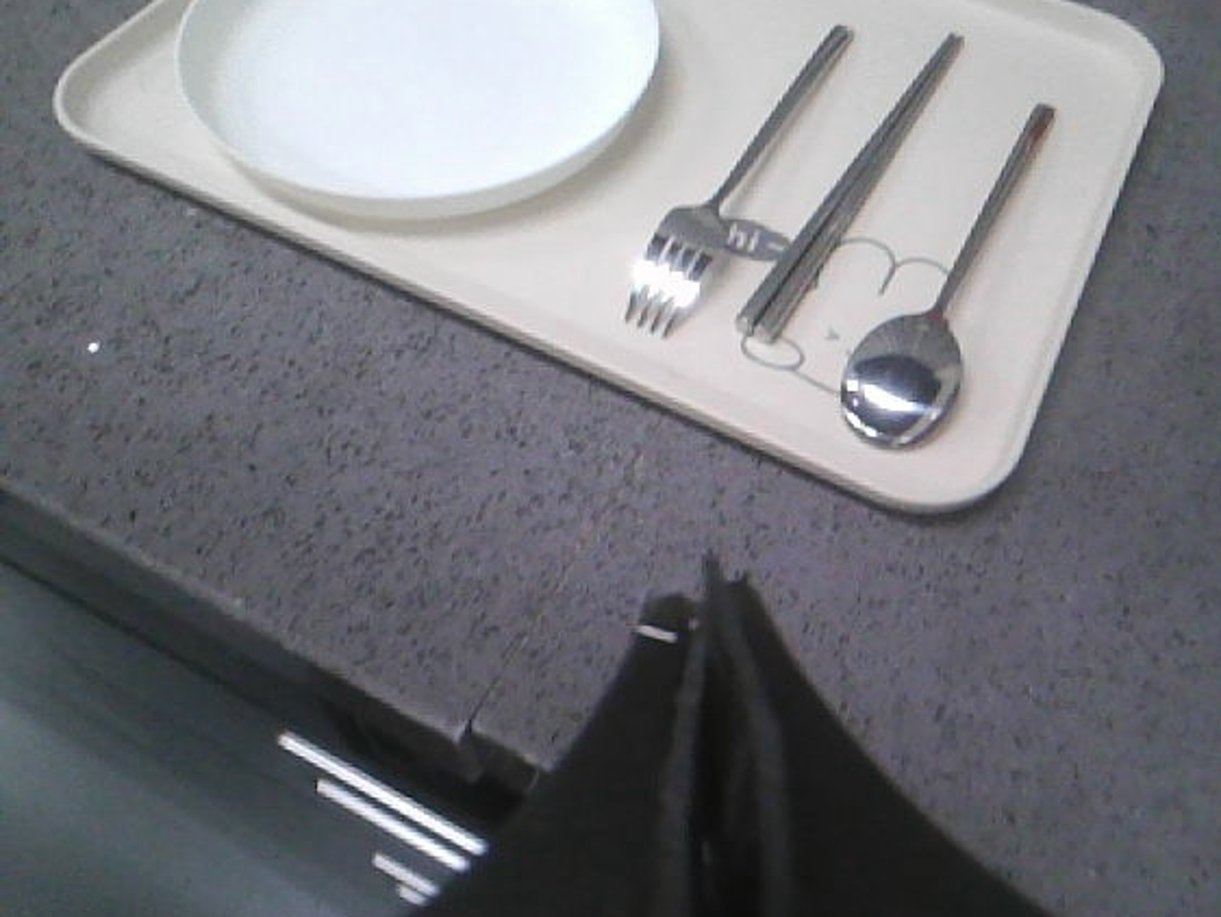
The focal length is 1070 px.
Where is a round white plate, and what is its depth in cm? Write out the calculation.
Pixel: (437, 57)
Endpoints: (179, 58), (655, 58)
Apparent size = 655 − 179 = 476 px
Physical size ≈ 18.1 cm
Depth = focal length × physical size / apparent size = 1070 × 18.1 / 476 = 40.7 cm
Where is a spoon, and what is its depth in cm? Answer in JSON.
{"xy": [900, 383], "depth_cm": 34.3}
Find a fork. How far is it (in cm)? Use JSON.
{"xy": [687, 242], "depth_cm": 37.0}
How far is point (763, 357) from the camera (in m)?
0.358
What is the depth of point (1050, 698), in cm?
29.4
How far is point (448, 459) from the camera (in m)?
0.330
